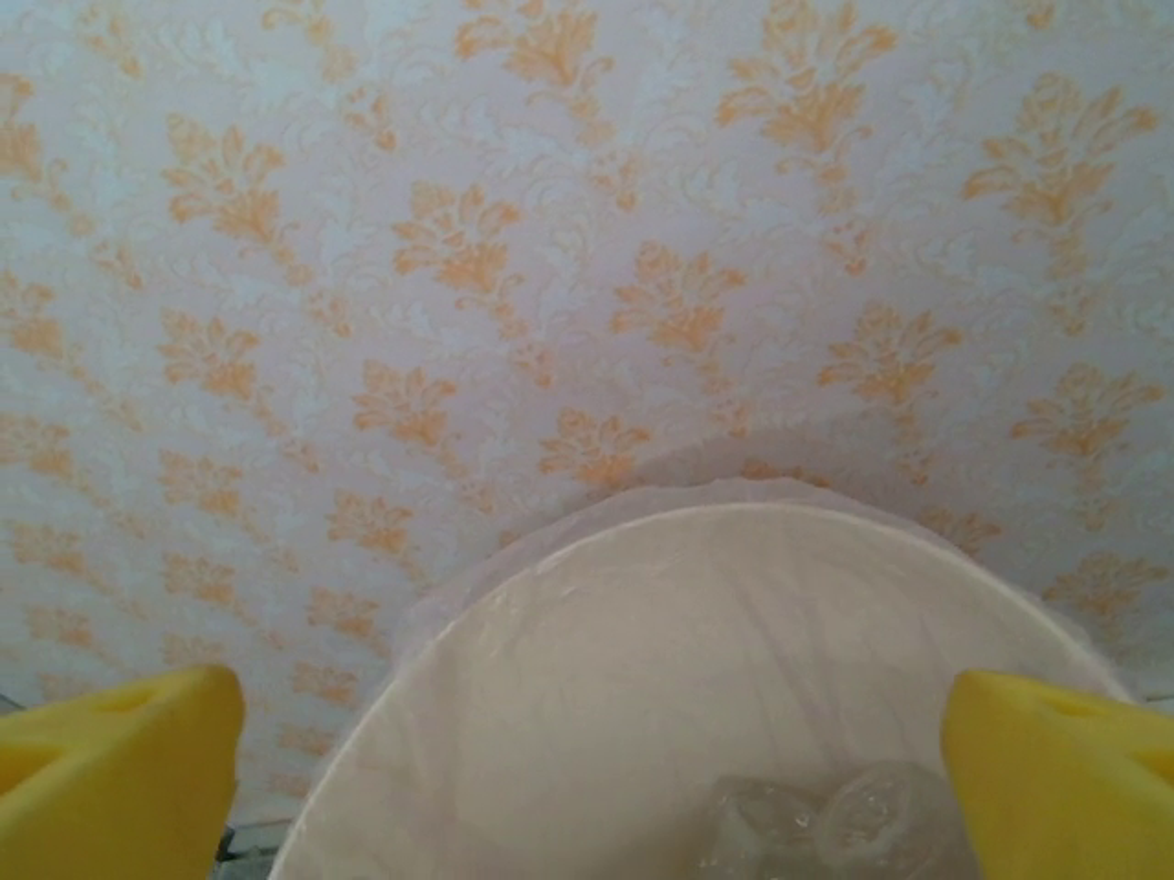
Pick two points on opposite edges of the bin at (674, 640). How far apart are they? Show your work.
Real size ≈ 23.5 cm
Edges: (294, 827), (968, 560)
Size in pixels = √((968 - 294)² + (827 - 560)²) = 725 px
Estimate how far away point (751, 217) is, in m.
0.273
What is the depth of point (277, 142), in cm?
27.2
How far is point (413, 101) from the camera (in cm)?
25.8
